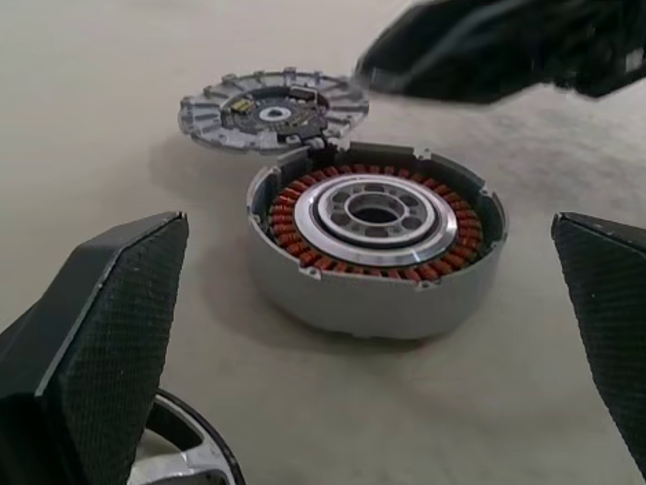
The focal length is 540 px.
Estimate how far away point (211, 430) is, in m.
0.131
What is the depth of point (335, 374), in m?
0.169
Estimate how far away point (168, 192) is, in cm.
26.1
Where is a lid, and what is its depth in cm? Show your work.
Location: (261, 112)
Edge pixels: (179, 122), (367, 101)
Apparent span = sqrt((367 - 179)^2 + (122 - 101)^2) = 189 px
True span: about 9.6 cm
Depth = focal length * true span / apparent span = 540 * 9.6 / 189 = 27.4 cm
